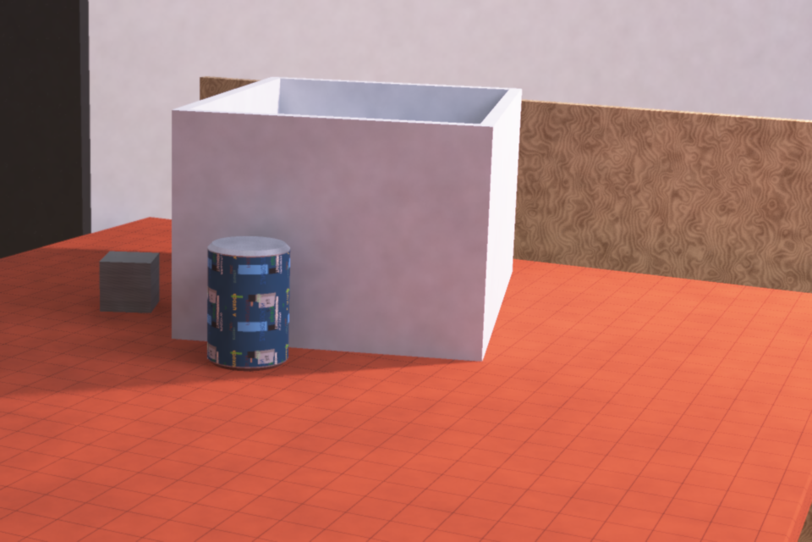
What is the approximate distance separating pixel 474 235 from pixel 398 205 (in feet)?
0.25

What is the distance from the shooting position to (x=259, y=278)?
125.4 centimetres

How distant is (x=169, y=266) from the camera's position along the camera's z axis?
1683mm

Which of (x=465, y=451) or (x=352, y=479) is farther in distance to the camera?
(x=465, y=451)

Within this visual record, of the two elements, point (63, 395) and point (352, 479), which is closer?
point (352, 479)

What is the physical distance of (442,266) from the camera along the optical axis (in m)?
1.32

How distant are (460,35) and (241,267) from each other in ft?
13.06

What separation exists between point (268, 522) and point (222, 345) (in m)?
0.35

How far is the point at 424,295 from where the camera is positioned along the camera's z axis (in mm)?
1327

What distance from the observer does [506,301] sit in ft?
5.14

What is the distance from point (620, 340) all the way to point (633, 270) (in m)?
0.48

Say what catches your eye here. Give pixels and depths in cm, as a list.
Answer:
- can [248, 302]: 125.6 cm

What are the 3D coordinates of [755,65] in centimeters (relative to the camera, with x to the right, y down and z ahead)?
(140.2, -82.2, 570.7)

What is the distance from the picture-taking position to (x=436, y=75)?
5.12 metres

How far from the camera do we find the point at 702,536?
3.089ft

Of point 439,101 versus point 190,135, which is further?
point 439,101

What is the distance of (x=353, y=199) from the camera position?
131.8 cm

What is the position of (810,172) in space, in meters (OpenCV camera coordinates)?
(0.508, -0.124, 1.788)
